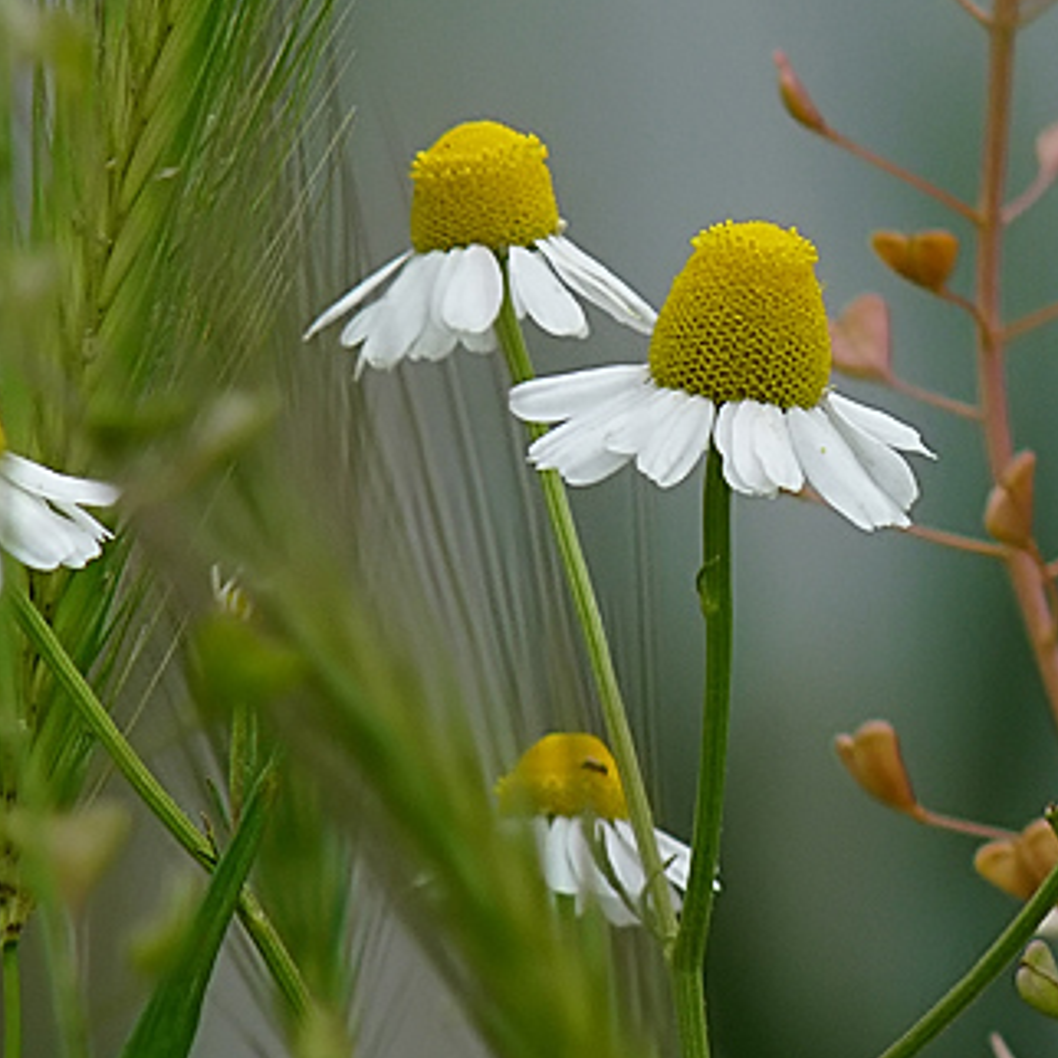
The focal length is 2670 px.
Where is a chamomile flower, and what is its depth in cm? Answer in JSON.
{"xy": [731, 389], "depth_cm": 12.2}
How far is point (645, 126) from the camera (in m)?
0.202
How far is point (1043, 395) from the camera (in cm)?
19.4
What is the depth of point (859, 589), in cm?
20.2
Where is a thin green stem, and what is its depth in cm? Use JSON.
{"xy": [303, 1003], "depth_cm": 12.3}
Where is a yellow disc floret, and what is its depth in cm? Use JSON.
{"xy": [744, 320], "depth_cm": 12.2}
